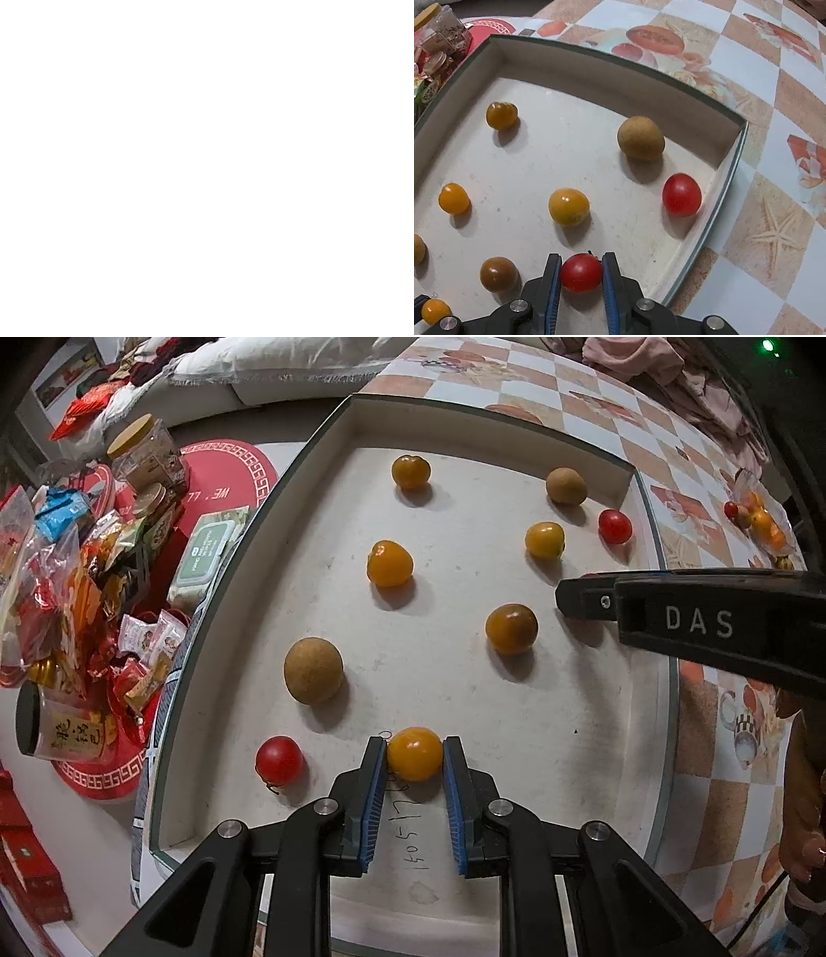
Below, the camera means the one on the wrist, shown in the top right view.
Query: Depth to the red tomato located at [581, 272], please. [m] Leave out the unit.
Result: 0.102
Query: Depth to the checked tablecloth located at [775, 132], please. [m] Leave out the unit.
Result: 0.152
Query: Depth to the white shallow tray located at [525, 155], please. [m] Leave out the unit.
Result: 0.149
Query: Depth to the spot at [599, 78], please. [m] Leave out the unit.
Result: 0.158
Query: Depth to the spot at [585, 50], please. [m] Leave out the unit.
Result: 0.142
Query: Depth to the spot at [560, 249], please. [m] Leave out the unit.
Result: 0.126
